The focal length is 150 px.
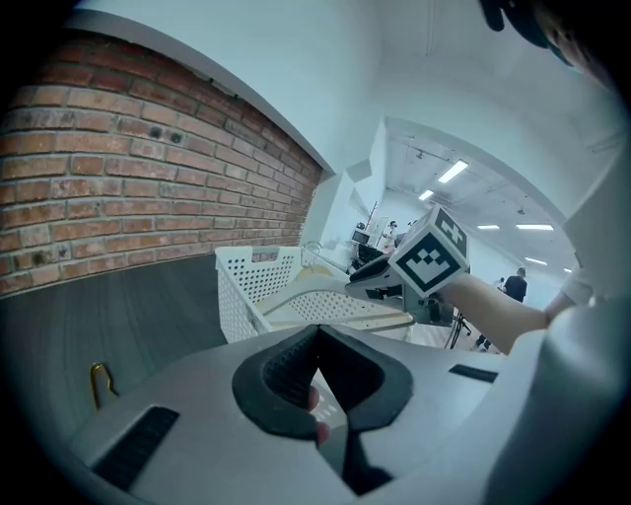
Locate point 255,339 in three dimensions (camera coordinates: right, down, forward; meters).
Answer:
(-0.037, 0.054, 0.079)

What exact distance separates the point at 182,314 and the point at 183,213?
0.374 meters

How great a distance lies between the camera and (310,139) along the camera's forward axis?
0.699 metres

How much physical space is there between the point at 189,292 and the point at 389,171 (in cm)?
533.3

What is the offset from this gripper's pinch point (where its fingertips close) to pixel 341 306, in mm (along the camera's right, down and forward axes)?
(57, 88, 258)

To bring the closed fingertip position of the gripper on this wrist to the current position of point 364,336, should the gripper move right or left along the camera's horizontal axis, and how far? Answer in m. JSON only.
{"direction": "right", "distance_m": 0.022}

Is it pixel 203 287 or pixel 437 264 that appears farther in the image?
pixel 203 287

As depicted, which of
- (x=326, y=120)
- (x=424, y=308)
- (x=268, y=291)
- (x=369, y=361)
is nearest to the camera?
(x=369, y=361)

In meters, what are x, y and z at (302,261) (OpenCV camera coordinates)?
(-0.043, 0.031, 0.450)

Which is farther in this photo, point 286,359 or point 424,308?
point 424,308

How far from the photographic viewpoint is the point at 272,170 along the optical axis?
0.751 m

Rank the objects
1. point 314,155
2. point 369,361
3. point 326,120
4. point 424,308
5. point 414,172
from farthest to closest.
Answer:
point 414,172, point 314,155, point 326,120, point 424,308, point 369,361

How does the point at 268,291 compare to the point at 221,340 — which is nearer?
the point at 221,340

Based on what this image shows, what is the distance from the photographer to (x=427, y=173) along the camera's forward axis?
3.190m

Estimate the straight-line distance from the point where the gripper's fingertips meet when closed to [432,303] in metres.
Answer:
0.172

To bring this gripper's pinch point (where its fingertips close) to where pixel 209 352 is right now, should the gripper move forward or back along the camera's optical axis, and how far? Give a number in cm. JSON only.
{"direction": "back", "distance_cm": 5.0}

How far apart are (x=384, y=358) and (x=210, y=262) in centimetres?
68.9

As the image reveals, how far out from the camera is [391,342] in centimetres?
7.4

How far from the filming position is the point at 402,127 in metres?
1.035

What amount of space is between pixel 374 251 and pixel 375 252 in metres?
0.026

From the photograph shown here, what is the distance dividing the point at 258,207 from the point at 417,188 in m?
5.639

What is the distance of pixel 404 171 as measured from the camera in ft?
12.169

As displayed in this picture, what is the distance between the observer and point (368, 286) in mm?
225

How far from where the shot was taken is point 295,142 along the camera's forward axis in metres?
0.789

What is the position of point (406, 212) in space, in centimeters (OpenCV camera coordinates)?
(312.3, -135.6, 461.7)

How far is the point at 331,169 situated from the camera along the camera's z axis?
3.512ft

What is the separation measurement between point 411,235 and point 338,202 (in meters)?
1.253
